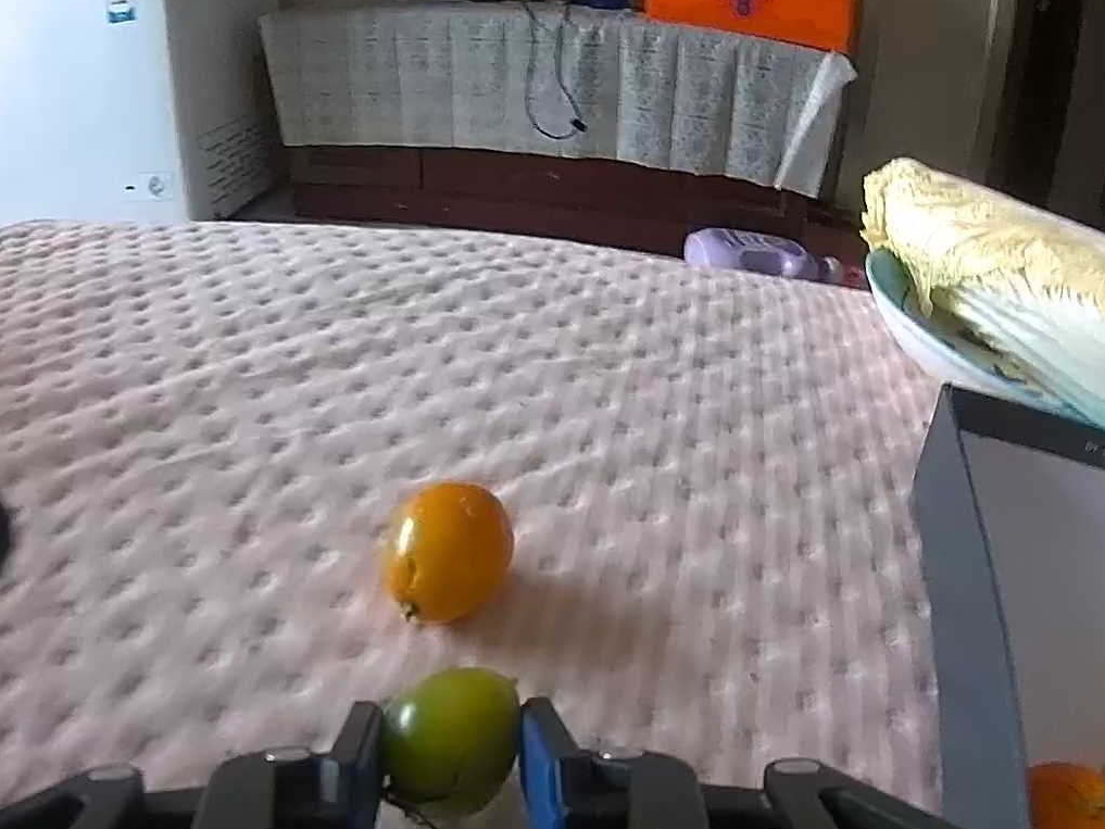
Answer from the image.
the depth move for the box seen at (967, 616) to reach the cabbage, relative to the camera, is farther
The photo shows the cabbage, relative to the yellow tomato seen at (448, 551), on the right.
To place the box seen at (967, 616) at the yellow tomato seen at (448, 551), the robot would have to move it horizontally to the left in the image.
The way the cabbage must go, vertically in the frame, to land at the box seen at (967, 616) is down.
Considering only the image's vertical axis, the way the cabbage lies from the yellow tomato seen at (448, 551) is up.
